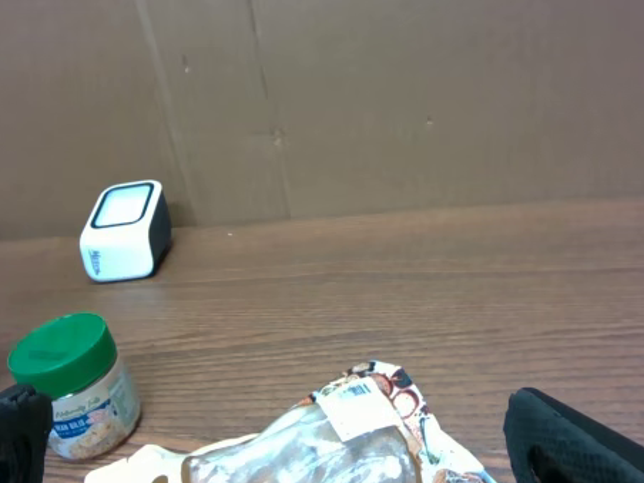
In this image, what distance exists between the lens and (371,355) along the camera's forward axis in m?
0.378

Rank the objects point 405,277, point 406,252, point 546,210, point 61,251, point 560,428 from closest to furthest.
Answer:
point 560,428
point 405,277
point 406,252
point 546,210
point 61,251

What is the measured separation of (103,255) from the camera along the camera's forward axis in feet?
1.753

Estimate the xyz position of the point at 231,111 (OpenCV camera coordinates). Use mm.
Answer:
(-119, -169, 595)

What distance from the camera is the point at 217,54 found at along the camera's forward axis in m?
0.564

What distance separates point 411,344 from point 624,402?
0.473 ft

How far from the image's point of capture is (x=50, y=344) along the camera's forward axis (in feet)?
0.985

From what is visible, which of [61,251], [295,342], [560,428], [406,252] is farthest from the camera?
[61,251]

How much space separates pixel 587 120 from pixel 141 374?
540 mm

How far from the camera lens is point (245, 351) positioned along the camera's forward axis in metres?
0.401

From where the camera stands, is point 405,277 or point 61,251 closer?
point 405,277

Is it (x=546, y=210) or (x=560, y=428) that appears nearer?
(x=560, y=428)

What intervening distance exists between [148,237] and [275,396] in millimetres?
278

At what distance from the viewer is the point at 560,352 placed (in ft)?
1.166

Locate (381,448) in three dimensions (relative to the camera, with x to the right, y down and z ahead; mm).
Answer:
(32, 114, 258)

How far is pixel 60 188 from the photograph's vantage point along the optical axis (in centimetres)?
69.4

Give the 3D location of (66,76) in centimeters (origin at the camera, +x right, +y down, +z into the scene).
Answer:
(-35.3, -22.8, 60.8)

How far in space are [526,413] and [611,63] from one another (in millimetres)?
546

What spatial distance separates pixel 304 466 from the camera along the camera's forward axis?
0.262 metres

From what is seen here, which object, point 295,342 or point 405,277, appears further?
point 405,277

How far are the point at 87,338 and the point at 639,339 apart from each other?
39.7 cm

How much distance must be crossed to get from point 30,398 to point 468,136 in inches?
21.85

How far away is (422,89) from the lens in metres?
0.549
